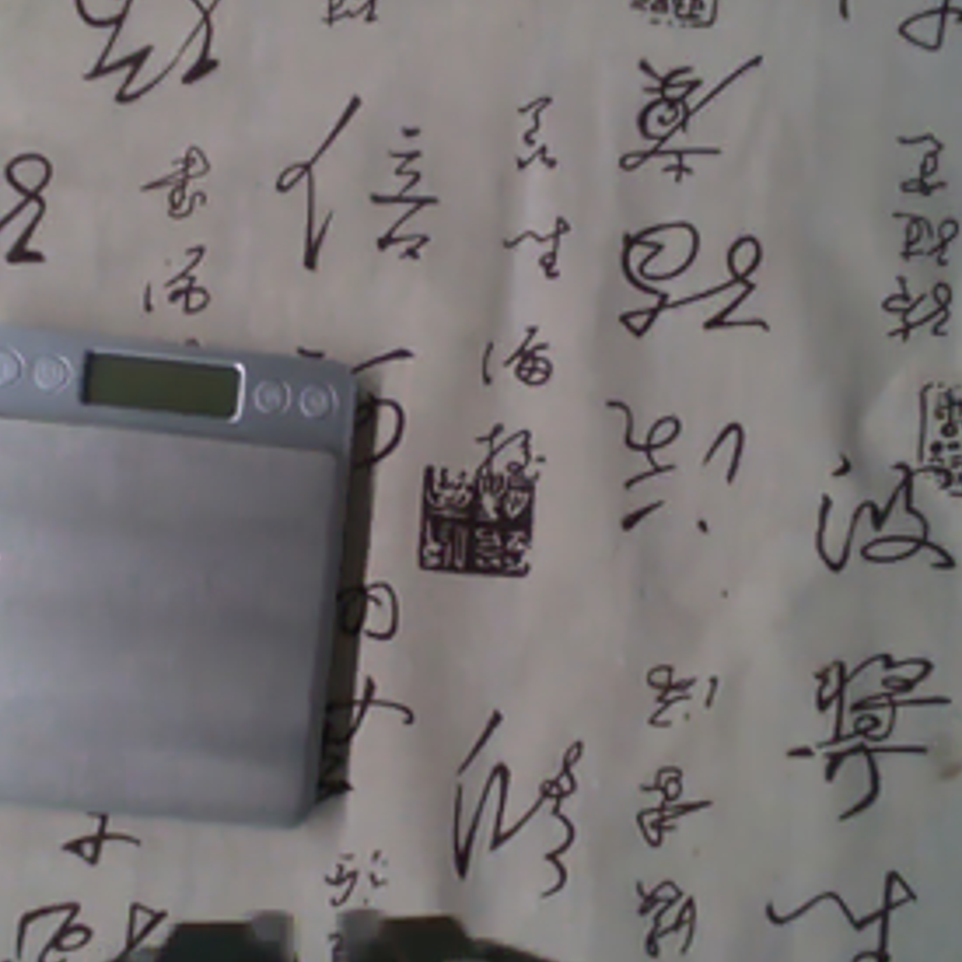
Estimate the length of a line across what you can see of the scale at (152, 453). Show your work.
Real size ≈ 12.4 cm
Opposite edges: (112, 808), (164, 346)
Size in pixels = √((164 − 112)² + (808 − 346)²) = 465 px
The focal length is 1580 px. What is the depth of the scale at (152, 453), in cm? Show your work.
Depth = focal length × real size ÷ size in pixels = 1580 × 12.4 ÷ 465 = 42.1 cm
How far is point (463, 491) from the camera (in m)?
0.433
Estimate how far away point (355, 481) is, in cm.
43.1
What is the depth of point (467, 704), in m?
0.427
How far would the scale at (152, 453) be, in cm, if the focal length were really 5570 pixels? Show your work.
Depth = focal length × real size ÷ size in pixels = 5570 × 12.4 ÷ 465 = 148.5 cm
